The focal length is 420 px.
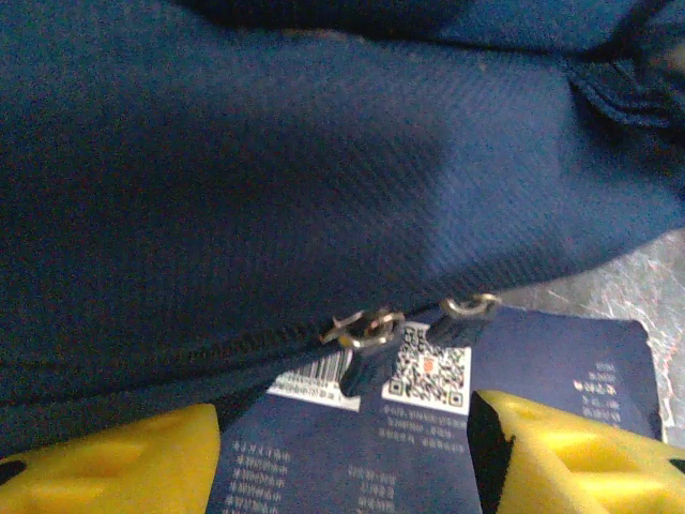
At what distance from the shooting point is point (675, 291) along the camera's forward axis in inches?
6.06

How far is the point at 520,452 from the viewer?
2.66 inches

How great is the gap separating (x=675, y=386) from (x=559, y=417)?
0.094m

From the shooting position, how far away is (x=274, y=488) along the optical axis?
0.110 m

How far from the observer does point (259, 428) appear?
0.382 feet

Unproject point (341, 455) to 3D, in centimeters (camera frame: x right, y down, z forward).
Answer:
(0.1, 5.3, 11.3)

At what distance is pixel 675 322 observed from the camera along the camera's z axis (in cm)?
14.8

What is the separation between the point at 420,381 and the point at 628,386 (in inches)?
2.35

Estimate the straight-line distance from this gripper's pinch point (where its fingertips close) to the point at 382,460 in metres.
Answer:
0.029

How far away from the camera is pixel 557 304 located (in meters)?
0.149

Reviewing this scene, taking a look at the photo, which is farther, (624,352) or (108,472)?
(624,352)

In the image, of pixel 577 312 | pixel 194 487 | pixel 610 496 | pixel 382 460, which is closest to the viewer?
pixel 610 496

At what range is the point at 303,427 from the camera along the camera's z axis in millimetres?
117

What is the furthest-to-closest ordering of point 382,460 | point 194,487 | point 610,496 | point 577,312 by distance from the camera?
point 577,312 > point 382,460 > point 194,487 > point 610,496

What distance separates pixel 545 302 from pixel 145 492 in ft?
0.446

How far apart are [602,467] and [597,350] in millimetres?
66

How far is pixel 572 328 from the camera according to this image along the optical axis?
0.131 m

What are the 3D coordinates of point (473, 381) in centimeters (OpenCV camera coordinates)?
(4.0, 3.6, 12.4)

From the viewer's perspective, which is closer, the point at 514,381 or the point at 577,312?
the point at 514,381

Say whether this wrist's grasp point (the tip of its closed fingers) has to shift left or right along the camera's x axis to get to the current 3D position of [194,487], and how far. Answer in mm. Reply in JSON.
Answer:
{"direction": "left", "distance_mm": 29}

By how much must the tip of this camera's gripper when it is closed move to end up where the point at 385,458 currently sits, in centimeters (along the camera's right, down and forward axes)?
(1.2, 1.9, 1.9)

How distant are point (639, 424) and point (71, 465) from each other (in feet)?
0.447

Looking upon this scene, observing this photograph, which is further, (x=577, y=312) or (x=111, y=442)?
(x=577, y=312)

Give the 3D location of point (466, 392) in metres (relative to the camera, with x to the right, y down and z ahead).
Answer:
(0.037, 0.039, 0.122)

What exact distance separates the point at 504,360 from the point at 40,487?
0.377ft

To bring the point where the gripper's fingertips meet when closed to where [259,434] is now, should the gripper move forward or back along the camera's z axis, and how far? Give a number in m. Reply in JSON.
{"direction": "forward", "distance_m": 0.022}

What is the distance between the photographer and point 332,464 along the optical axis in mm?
112
